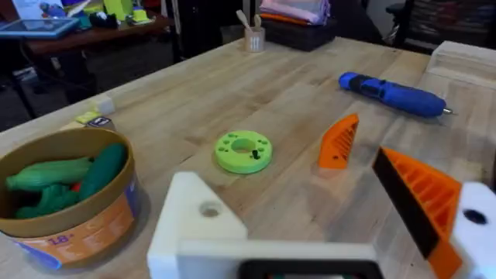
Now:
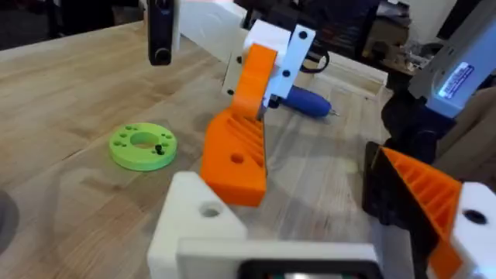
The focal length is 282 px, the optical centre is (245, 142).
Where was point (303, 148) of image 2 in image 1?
[408, 153]
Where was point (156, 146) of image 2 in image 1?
[253, 151]
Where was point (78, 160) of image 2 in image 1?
[192, 163]
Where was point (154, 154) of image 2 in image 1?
[251, 158]
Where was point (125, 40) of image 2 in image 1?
[229, 57]
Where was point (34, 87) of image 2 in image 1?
[161, 105]
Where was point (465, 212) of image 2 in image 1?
on the gripper
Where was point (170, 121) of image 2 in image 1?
[267, 128]
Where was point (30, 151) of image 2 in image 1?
[158, 156]
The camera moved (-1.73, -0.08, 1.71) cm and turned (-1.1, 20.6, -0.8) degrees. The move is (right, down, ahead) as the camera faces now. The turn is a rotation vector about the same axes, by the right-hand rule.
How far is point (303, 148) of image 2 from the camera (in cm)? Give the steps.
Same point in image 1: (408, 153)
Lens distortion: small
Without the rotation = (408, 153) rotated by (1.1, -20.6, 0.8) degrees = (292, 148)
Disparity in x = 292 - 303 = -11 px
Pixels from centre = 292 - 245 = 47 px
Depth = (focal length · move right - pixels from centre · move ahead) / disparity = (282 · (-1.73) - 47 · 1.71) / (-11) = (-487.86 - 80.37) / (-11) = -568.23 / (-11) = 51.7 cm
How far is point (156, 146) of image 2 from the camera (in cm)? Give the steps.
Same point in image 1: (253, 151)
Lens distortion: small
Without the rotation = (253, 151) rotated by (1.1, -20.6, 0.8) degrees = (148, 145)
Disparity in x = 148 - 156 = -8 px, too small to triangulate
Estimated depth ≈ 38.9 cm
